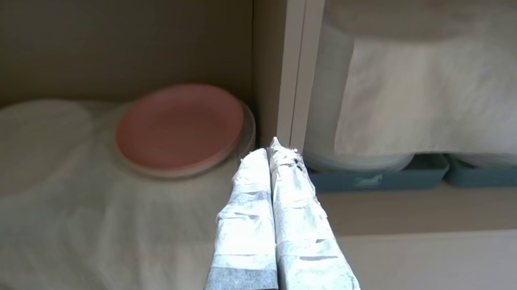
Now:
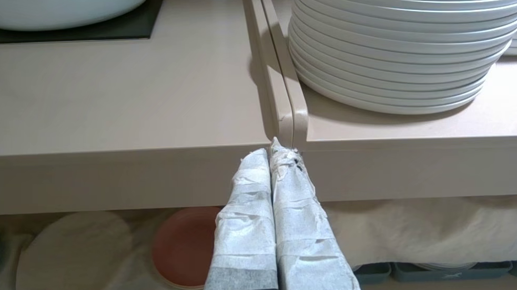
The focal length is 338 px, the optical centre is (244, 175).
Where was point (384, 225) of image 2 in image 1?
[455, 67]
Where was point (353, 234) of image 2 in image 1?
[407, 85]
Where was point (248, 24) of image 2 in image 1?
out of view
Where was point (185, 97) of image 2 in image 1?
out of view
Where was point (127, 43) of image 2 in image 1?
out of view
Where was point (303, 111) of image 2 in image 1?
out of view
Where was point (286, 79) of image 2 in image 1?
out of view
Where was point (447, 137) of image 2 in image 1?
out of view
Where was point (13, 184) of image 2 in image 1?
out of view
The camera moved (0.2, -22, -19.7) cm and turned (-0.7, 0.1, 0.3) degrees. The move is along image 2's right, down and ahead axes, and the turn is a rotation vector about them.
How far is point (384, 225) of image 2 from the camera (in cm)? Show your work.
Match in image 1: (455, 67)
Lens distortion: small
Corrected for the turn = (455, 67) rotated by (0.7, -0.1, -0.3) degrees = (454, 61)
Parallax in y = 61 - 225 = -164 px
Pixels from centre = 61 - 175 = -114 px
Depth = (focal length * move down - pixels from centre * move ahead) / parallax = (338 * (-22) - (-114) * (-19.7)) / (-164) = (-7436 - 2245.8) / (-164) = -9681.8 / (-164) = 59.0 cm
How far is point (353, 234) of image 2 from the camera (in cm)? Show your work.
Match in image 1: (407, 85)
Lens distortion: small
Corrected for the turn = (407, 85) rotated by (0.7, -0.1, -0.3) degrees = (406, 80)
Parallax in y = 80 - 234 = -154 px
Pixels from centre = 80 - 175 = -95 px
Depth = (focal length * move down - pixels from centre * move ahead) / parallax = (338 * (-22) - (-95) * (-19.7)) / (-154) = (-7436 - 1871.5) / (-154) = -9307.5 / (-154) = 60.4 cm
